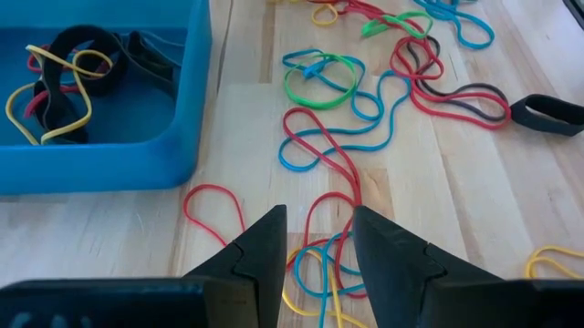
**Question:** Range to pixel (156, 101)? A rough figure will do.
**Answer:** Estimated at 9 inches.

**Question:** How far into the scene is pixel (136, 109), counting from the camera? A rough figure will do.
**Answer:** Roughly 9 inches.

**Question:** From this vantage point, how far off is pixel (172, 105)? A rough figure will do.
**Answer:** It's about 9 inches away.

